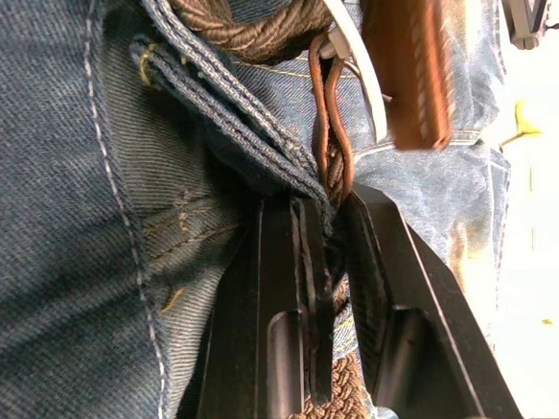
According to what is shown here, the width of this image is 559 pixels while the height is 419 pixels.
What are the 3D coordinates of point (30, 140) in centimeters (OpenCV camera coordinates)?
(-4.6, -1.3, 7.1)

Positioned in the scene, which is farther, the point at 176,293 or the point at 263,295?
the point at 176,293

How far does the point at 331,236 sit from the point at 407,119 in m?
0.029

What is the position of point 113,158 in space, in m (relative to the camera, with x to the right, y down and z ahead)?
(-0.035, -0.011, 0.080)

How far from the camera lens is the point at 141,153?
0.278 ft

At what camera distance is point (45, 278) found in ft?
0.236

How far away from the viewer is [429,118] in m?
0.074

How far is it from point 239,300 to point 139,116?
0.048m

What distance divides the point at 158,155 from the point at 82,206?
0.067ft

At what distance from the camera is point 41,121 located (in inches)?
2.83

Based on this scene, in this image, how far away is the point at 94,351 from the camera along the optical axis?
2.96 inches

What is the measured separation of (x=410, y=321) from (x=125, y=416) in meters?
0.059

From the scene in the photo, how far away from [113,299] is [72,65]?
47mm

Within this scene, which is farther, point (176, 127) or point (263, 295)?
point (176, 127)

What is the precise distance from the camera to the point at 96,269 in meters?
0.077

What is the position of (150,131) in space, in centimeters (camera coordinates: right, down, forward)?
(-2.9, -1.8, 8.6)

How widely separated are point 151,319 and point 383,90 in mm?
69

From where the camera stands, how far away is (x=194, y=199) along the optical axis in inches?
3.77

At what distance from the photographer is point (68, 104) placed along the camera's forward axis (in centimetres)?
7.4

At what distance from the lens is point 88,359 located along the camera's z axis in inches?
2.93
